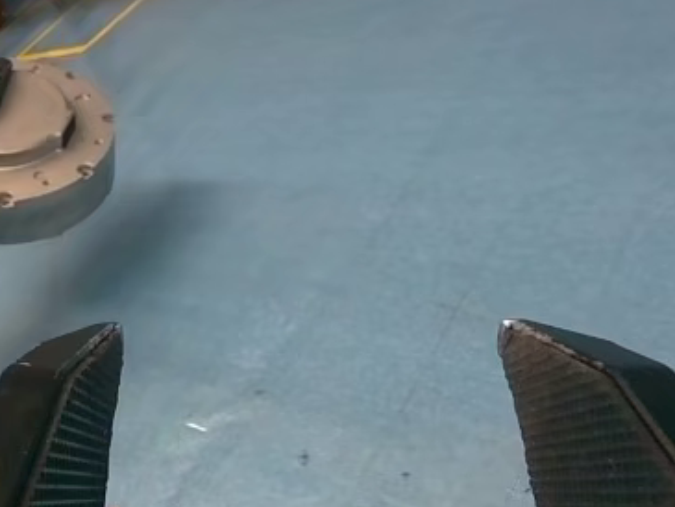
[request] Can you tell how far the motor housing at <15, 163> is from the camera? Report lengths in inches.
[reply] Depth: 11.1 inches.
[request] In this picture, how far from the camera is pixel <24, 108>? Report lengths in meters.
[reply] Roughly 0.295 meters.
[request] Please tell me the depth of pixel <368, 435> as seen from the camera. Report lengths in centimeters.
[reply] About 22.4 centimeters from the camera.
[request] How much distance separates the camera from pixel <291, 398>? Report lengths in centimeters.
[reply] About 24.8 centimeters.
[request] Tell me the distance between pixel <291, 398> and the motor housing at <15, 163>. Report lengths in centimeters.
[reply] The distance is about 14.6 centimeters.
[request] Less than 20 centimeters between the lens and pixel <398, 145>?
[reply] No
